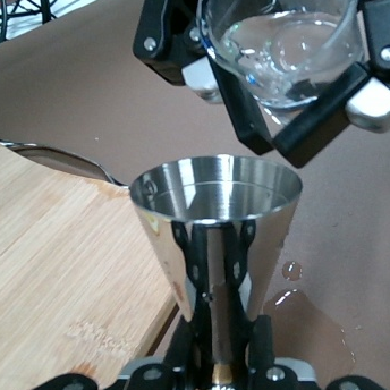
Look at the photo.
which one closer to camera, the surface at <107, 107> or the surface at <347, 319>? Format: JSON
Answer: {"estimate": "surface at <347, 319>"}
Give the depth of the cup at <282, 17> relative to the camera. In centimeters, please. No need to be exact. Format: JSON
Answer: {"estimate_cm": 15}
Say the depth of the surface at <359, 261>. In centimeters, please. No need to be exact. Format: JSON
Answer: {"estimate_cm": 27}
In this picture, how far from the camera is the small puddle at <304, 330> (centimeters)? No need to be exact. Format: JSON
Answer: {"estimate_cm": 24}
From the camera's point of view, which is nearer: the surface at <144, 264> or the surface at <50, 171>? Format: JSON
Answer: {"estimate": "surface at <144, 264>"}
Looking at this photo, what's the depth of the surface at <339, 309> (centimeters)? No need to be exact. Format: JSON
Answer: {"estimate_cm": 25}
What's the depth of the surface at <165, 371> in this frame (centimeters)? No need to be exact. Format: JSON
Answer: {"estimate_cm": 12}
